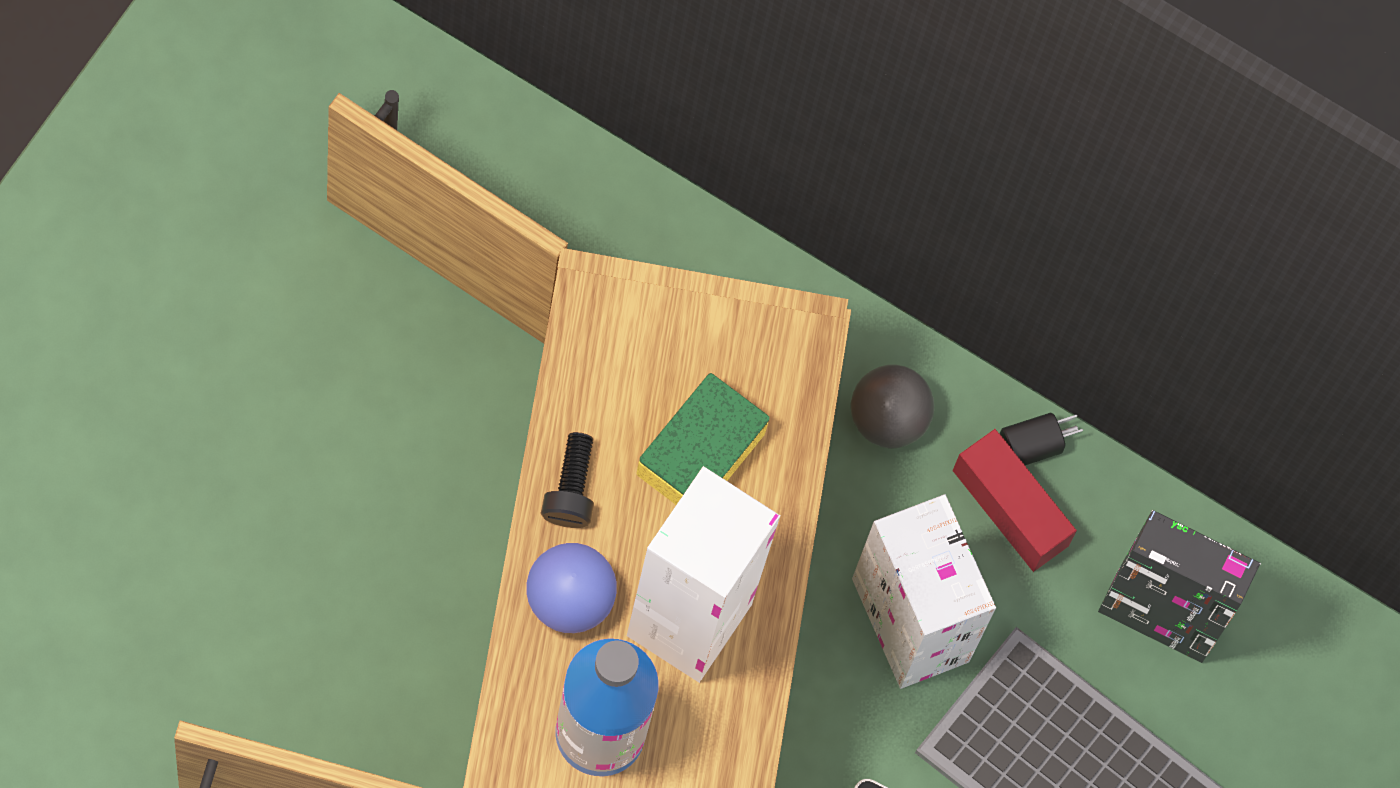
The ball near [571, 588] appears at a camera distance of 356 cm.
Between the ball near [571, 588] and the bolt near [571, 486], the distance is 10 cm.
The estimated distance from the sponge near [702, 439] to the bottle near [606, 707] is 28 cm.
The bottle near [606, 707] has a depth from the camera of 344 cm.
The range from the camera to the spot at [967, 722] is 382 cm.
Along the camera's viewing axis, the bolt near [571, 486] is 363 cm out.
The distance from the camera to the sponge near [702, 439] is 364 cm.
